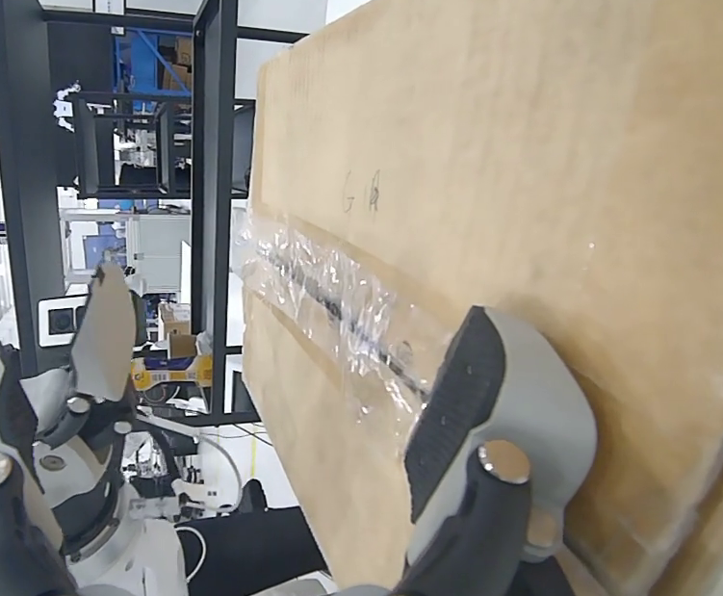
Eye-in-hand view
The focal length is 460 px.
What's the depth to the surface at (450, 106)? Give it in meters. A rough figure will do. Approximately 0.14 m.
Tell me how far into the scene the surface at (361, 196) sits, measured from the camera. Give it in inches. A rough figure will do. Approximately 7 in.
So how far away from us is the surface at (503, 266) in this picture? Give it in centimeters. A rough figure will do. Approximately 13 cm.
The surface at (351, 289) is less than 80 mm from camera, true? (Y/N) N.
